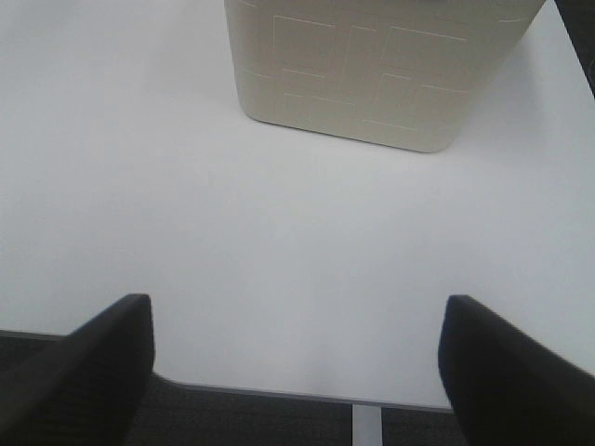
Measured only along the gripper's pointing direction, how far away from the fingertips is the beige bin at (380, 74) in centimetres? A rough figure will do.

about 22 cm

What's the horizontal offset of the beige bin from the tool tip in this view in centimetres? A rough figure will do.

right: 6 cm

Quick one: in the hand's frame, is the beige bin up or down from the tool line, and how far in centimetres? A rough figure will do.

up: 4 cm

